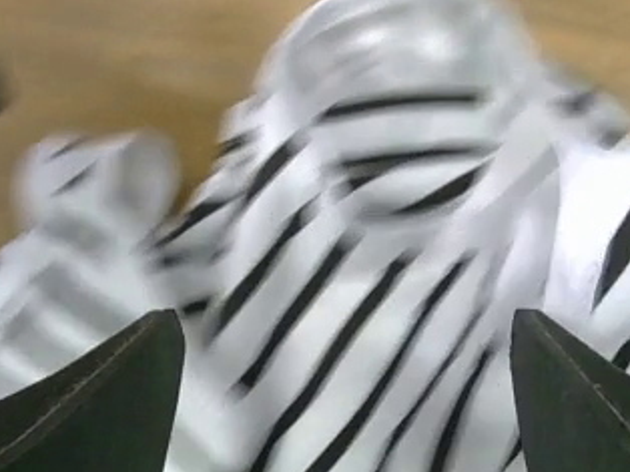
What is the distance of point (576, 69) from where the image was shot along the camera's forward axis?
0.261 m

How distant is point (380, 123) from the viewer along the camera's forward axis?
0.233 metres

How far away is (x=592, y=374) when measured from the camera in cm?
10.4

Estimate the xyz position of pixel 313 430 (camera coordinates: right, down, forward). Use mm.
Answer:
(0, 59, 239)

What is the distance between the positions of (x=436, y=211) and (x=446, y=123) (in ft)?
0.085

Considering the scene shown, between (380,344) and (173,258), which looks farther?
(173,258)

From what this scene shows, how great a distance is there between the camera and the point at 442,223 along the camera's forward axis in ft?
0.748

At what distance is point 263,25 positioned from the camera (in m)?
0.293

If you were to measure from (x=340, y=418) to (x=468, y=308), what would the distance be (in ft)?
0.168

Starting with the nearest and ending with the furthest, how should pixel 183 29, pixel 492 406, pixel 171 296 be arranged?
1. pixel 492 406
2. pixel 171 296
3. pixel 183 29

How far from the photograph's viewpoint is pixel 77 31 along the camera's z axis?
0.316m

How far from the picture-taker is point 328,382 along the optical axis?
0.237m

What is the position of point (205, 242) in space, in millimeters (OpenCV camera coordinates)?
(-35, 2, 261)

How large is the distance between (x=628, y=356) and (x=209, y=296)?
0.127 m

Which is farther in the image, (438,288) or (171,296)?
(171,296)

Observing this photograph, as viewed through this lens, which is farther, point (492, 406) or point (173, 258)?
point (173, 258)

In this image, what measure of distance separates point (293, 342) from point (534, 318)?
116 millimetres

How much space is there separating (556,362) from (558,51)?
179mm

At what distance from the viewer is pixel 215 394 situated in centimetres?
24.3

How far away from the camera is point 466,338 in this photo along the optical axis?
22.4 cm

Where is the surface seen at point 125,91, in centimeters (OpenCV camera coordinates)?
(-7.3, -5.6, 31.1)

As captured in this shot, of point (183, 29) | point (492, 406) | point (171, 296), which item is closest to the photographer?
point (492, 406)

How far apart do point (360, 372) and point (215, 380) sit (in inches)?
1.76
